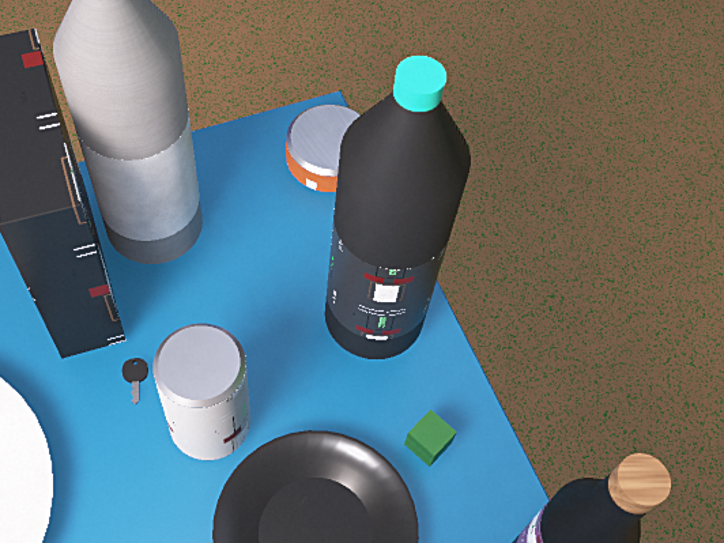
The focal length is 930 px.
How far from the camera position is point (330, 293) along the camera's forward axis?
762mm

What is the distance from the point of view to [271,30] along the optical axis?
6.896ft

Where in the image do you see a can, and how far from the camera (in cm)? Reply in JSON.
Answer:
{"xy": [317, 144], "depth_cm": 86.8}

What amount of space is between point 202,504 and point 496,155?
54.29 inches

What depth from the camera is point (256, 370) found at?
30.99 inches

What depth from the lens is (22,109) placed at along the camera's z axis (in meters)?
0.65

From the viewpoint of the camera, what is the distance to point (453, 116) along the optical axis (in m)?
2.02

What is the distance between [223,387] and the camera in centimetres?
64.7

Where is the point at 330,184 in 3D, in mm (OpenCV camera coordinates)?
(-30, -81, 868)

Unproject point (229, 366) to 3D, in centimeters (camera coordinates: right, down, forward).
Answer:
(-9.4, 6.8, 65.5)

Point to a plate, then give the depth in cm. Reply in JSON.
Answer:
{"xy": [315, 524], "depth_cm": 72.2}

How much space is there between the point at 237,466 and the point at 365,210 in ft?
0.80

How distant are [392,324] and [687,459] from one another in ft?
3.65

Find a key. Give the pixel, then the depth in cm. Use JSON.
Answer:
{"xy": [135, 374], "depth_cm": 77.3}

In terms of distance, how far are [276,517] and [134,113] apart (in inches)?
12.84

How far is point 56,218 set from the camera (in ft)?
2.01

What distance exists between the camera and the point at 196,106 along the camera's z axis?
1.98 m
